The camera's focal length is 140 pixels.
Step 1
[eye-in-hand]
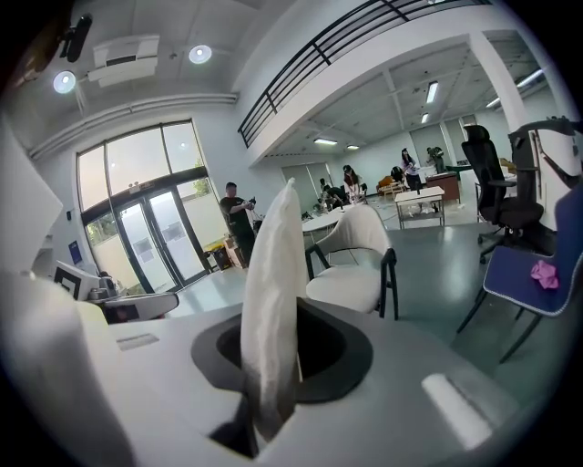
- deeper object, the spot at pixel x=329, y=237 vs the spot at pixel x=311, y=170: The spot at pixel x=311, y=170
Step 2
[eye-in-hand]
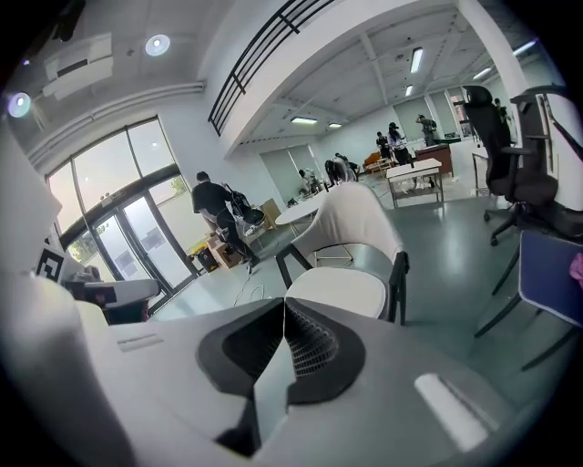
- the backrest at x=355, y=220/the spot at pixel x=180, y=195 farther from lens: The spot at pixel x=180, y=195
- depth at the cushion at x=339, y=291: 0.50 m
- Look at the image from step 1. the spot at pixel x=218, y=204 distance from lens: 3.56 m
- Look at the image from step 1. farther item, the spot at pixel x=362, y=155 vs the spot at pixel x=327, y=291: The spot at pixel x=362, y=155
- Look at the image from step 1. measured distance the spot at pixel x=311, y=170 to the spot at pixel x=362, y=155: 2.43 m
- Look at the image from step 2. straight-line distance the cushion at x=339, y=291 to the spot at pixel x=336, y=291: 0.01 m
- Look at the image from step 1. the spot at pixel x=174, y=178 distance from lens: 2.78 m
